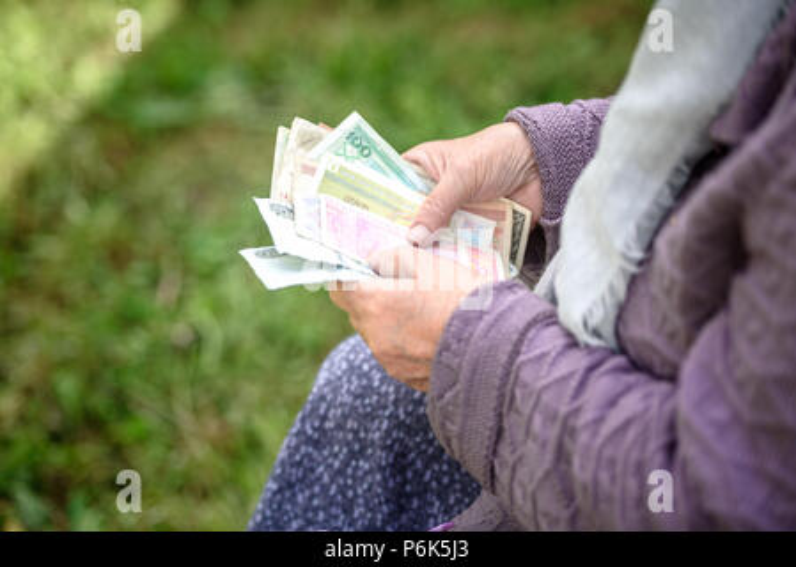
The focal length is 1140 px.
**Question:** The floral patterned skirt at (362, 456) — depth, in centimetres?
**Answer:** About 78.2cm

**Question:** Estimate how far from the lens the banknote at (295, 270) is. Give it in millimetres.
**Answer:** About 742mm

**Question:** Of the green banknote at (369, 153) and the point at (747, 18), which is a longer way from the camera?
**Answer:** The green banknote at (369, 153)

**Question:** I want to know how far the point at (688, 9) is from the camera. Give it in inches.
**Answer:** About 22.9in

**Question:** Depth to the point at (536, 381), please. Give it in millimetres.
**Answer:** About 614mm

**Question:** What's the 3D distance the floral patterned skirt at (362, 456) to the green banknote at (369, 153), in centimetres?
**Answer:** About 21.7cm

